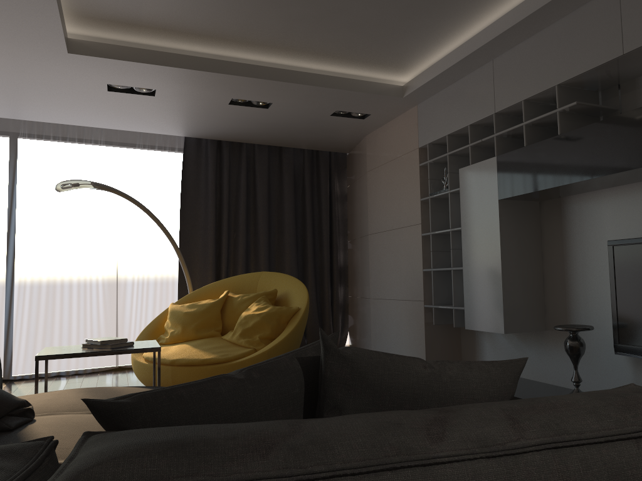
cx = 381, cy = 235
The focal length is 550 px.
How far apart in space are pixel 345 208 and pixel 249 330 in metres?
3.07

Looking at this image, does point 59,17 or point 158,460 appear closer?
point 158,460

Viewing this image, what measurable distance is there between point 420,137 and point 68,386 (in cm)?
397

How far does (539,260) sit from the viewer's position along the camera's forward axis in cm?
410

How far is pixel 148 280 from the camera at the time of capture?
6.16 metres

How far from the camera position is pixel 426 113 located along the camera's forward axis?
4935 millimetres

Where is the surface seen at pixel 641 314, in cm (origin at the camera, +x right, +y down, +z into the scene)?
(149, 46, 318)

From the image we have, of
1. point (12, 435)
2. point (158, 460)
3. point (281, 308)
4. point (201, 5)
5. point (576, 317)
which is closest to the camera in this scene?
point (158, 460)

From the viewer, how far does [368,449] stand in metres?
0.77

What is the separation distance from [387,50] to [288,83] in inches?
33.0

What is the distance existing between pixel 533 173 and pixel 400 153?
195 cm

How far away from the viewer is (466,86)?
14.3ft

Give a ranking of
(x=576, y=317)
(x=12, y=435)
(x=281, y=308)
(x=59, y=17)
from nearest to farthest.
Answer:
1. (x=12, y=435)
2. (x=59, y=17)
3. (x=576, y=317)
4. (x=281, y=308)

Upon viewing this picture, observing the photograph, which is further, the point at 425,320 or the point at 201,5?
the point at 425,320

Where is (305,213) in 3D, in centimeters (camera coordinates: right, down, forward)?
(-94, -26, 678)

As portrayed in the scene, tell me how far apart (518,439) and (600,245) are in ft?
10.1

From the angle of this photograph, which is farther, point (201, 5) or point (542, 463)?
point (201, 5)

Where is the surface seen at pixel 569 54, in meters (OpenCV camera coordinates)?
(1.15, -1.10, 3.37)

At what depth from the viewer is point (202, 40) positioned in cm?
404

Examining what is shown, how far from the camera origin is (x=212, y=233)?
6118 mm

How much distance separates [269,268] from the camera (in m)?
6.48

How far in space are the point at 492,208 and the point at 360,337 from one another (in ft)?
9.62

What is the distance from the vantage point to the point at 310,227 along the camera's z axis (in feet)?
22.1
